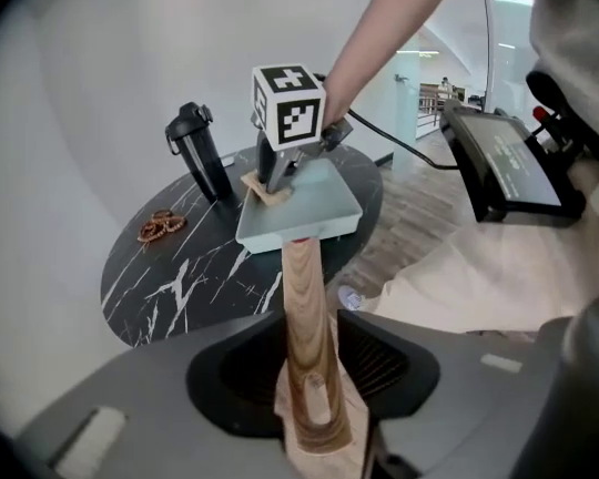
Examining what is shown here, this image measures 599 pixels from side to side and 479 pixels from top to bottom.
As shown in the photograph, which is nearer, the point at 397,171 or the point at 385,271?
the point at 385,271

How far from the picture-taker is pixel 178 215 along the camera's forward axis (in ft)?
1.242

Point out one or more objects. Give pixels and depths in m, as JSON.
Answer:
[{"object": "pan", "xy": [297, 210], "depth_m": 0.283}]

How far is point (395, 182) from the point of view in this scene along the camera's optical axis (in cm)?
137.4

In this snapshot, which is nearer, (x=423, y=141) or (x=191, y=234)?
(x=191, y=234)

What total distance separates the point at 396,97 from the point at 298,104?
1.793 m

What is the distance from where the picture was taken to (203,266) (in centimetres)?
23.8

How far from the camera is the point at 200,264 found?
0.242 m

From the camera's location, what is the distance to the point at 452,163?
142.8 cm

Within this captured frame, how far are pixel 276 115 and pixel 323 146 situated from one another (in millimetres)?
91

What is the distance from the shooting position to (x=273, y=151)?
0.259 metres

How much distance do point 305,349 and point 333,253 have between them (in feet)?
0.422

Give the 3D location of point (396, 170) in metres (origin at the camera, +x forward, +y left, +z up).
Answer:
(1.514, -1.024, 0.735)

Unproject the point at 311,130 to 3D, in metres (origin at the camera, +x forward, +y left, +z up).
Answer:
(0.179, -0.012, 0.132)

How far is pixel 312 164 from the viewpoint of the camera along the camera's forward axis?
315 millimetres

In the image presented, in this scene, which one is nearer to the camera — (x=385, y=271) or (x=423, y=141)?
(x=385, y=271)

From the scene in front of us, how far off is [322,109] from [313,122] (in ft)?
0.061

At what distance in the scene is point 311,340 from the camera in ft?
0.311
